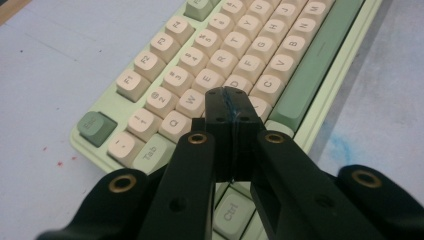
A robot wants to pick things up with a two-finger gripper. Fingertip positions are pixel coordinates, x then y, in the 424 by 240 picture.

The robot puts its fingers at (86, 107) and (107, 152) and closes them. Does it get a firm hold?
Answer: No

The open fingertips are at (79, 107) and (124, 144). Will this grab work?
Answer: No

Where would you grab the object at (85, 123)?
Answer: [[76, 155], [115, 105]]

